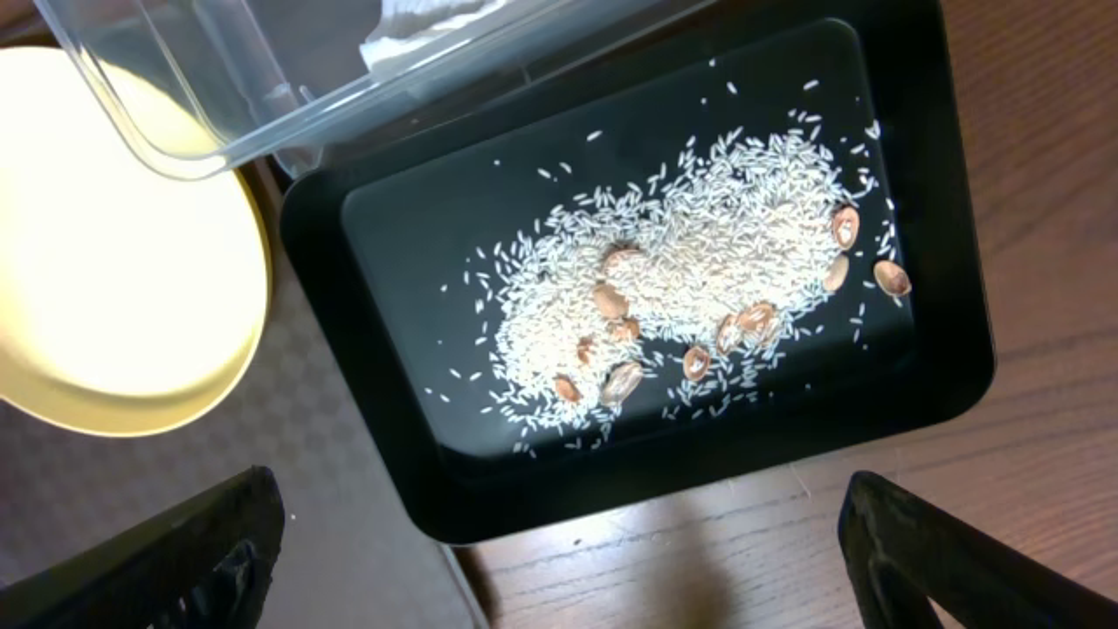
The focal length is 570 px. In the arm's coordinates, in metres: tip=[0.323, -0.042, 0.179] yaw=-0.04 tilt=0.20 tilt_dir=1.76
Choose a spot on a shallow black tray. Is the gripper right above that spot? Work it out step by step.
Shallow black tray: pixel (390, 217)
Where the gripper would land: (573, 294)
Offset right in the picture ≈ -0.090 m
Offset up in the picture ≈ 0.036 m
Picture right, in the arm's axes = (cos(yaw), sin(yaw)) = (cos(-0.04), sin(-0.04)) = (0.999, -0.040)
Picture up, in the arm's axes = (-sin(yaw), cos(yaw)) = (0.040, 0.999)
Move = offset right × picture right + offset up × picture up = -0.090 × (0.999, -0.040) + 0.036 × (0.040, 0.999) = (-0.088, 0.040) m
Target = tip + move = (0.323, -0.042) + (-0.088, 0.040) = (0.235, -0.002) m
Distance to move = √((-0.088)² + 0.040²) = 0.097 m
Lined up (within 0.02 m)? 0.097 ≥ 0.02, so no
